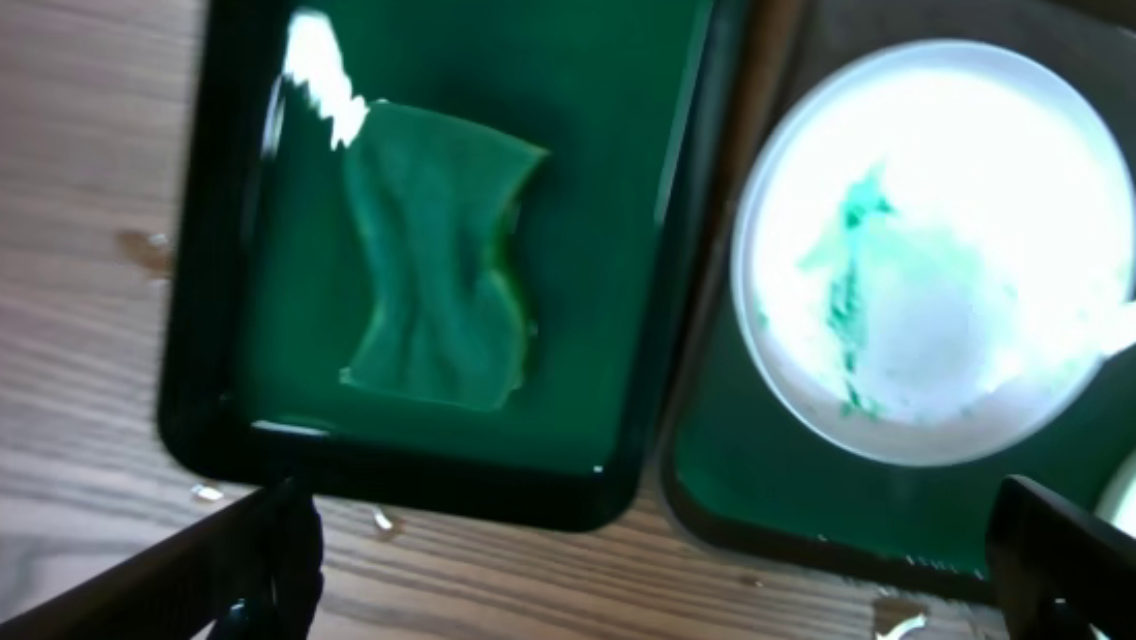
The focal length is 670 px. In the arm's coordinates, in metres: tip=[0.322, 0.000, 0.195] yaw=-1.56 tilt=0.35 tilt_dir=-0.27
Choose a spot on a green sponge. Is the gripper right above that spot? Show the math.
Green sponge: at (439, 170)
Going straight down, the gripper lands at: (608, 297)
Offset right in the image ≈ -0.065 m
Offset up in the image ≈ 0.054 m
Image right, in the arm's axes = (cos(yaw), sin(yaw)) = (cos(-1.56), sin(-1.56)) = (0.011, -1.000)
Image up, in the arm's axes = (-sin(yaw), cos(yaw)) = (1.000, 0.011)
Move = offset right · image right + offset up · image up = -0.065 · (0.011, -1.000) + 0.054 · (1.000, 0.011) = (0.053, 0.066) m
New position = tip + move = (0.322, 0.000) + (0.053, 0.066) = (0.375, 0.066) m
Distance to move = √(0.053² + 0.066²) = 0.085 m
Lined up (within 0.02 m)? 0.085 ≥ 0.02, so no
